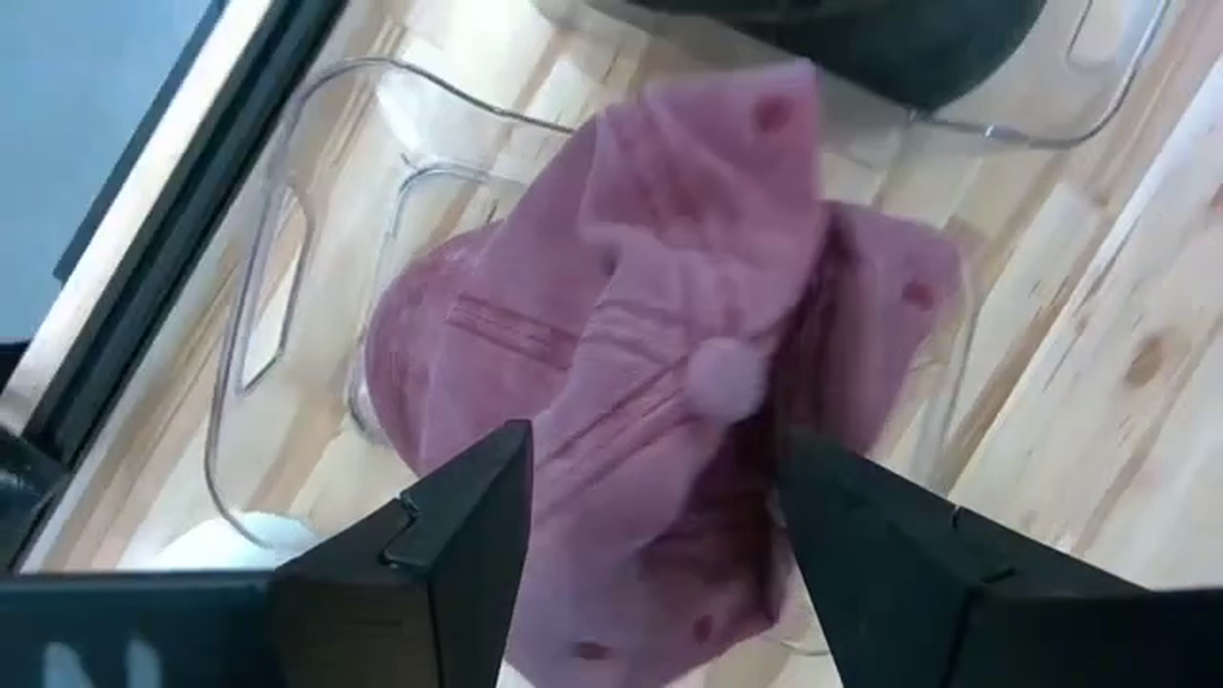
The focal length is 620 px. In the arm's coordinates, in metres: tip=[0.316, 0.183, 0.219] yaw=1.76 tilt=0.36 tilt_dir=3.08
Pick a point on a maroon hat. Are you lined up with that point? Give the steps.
Maroon hat: pixel (669, 385)
Where the gripper would land: (650, 437)
Error right in the picture ≈ 0.005 m
Error up in the picture ≈ 0.011 m
Picture right, in the arm's axes = (cos(yaw), sin(yaw)) = (cos(1.76), sin(1.76)) = (-0.188, 0.982)
Picture up, in the arm's axes = (-sin(yaw), cos(yaw)) = (-0.982, -0.188)
Move = error right × picture right + error up × picture up = 0.005 × (-0.188, 0.982) + 0.011 × (-0.982, -0.188) = (-0.012, 0.003) m
Target = tip + move = (0.316, 0.183) + (-0.012, 0.003) = (0.304, 0.186) m
Length of the move = √((-0.012)² + 0.003²) = 0.012 m
Lined up (within 0.02 m)? 0.012 < 0.02, so yes
